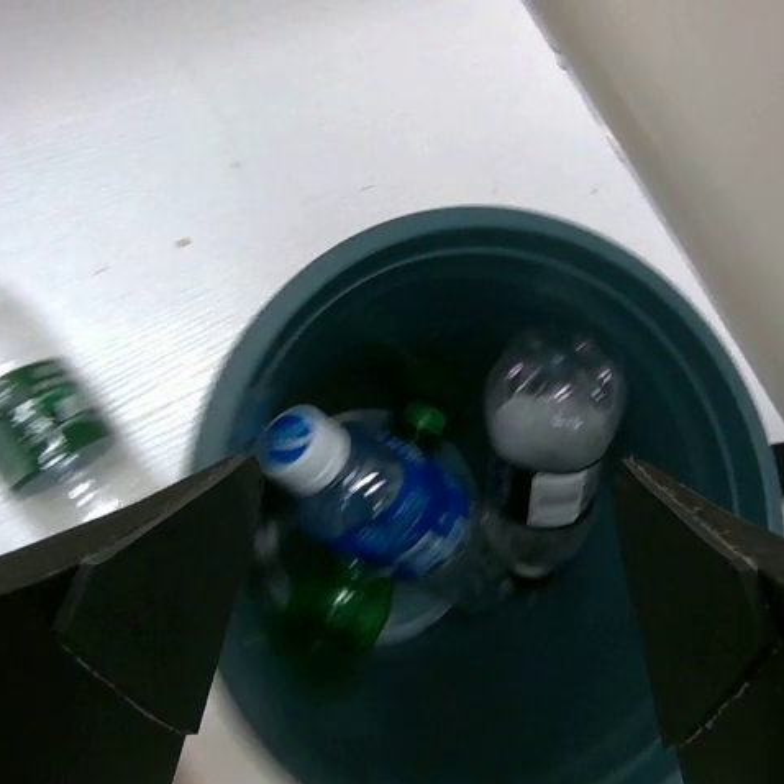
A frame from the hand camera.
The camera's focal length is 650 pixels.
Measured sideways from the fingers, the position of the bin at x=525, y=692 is 40mm right.
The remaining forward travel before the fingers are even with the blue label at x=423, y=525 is 72mm.
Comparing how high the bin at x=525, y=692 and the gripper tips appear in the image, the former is lower.
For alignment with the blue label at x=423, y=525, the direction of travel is left.
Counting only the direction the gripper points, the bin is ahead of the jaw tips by 10mm.
